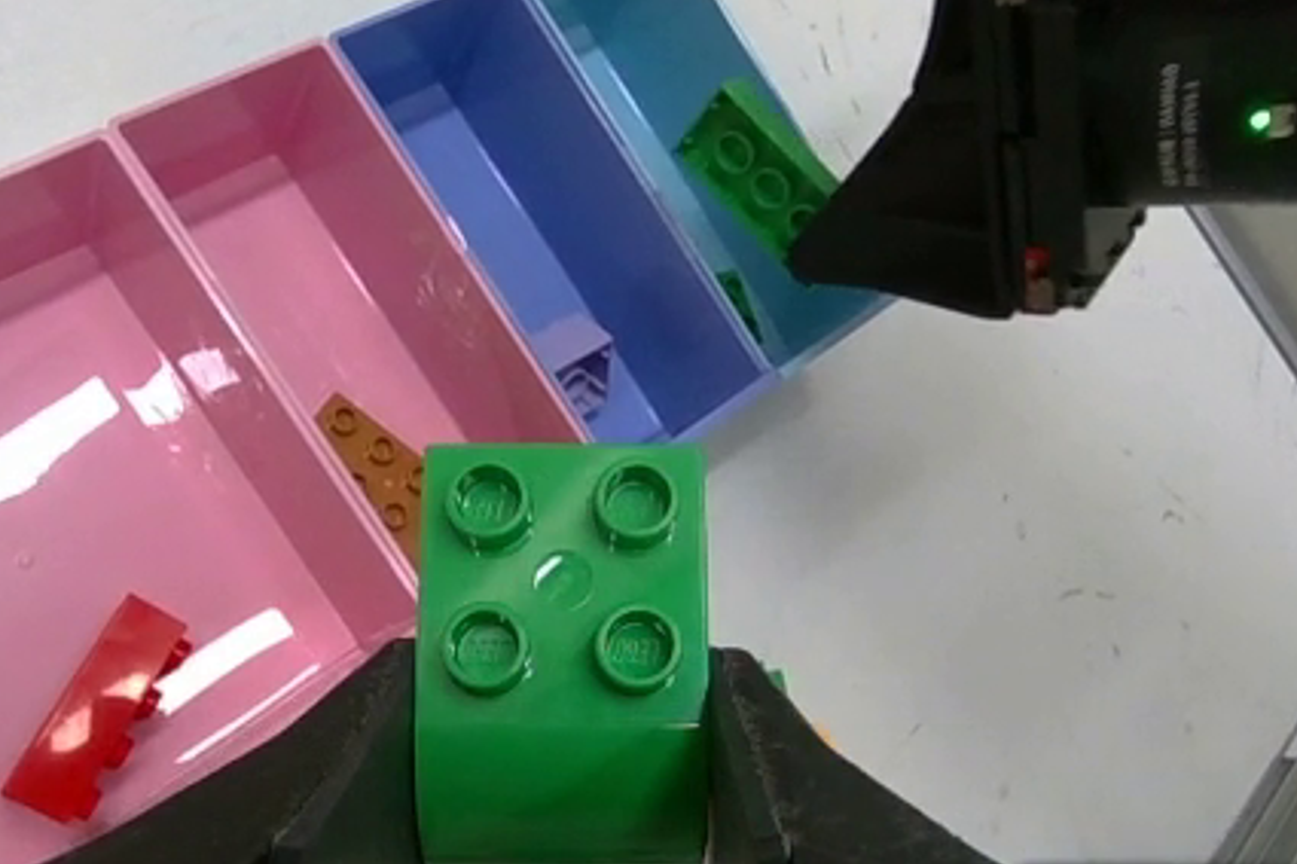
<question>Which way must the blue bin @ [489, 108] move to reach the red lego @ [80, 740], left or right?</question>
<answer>left</answer>
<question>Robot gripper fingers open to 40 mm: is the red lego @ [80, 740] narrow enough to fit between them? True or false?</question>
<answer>true</answer>
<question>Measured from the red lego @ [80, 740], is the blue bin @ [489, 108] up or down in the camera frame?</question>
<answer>up</answer>
